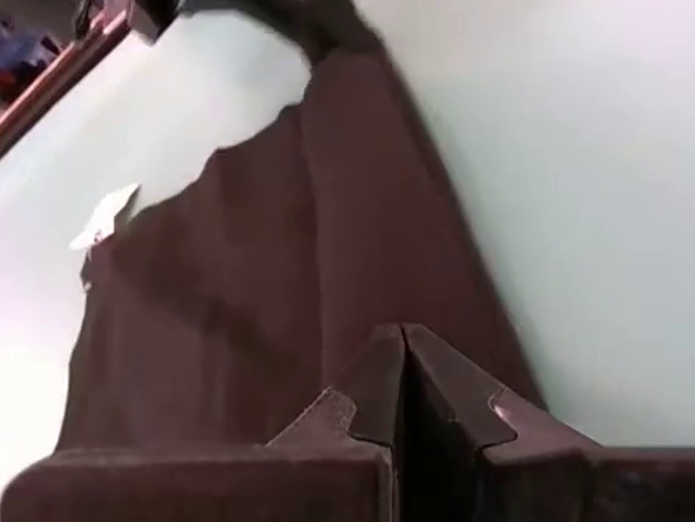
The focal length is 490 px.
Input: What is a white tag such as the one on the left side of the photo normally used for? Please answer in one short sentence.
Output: It normally gives information about an item, such as its material or care instructions.
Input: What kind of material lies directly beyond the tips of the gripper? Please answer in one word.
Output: Cloth
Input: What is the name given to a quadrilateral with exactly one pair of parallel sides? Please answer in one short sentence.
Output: Such a quadrilateral is called a trapezoid, or a trapezium in British English.
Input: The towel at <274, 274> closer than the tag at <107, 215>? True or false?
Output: True.
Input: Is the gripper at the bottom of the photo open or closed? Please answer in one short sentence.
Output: The gripper appears to be closed, as its fingertips meet.
